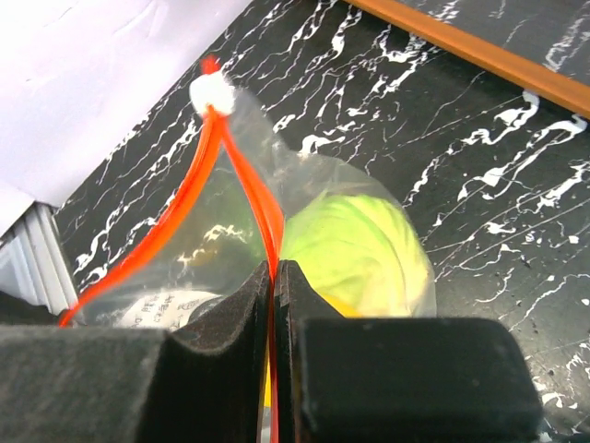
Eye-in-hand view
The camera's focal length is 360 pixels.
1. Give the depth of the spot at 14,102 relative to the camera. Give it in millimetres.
Somewhere near 465 millimetres.
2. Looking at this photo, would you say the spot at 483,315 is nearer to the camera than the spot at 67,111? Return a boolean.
True
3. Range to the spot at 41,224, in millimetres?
Maybe 576 millimetres.
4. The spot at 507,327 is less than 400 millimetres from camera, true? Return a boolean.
True
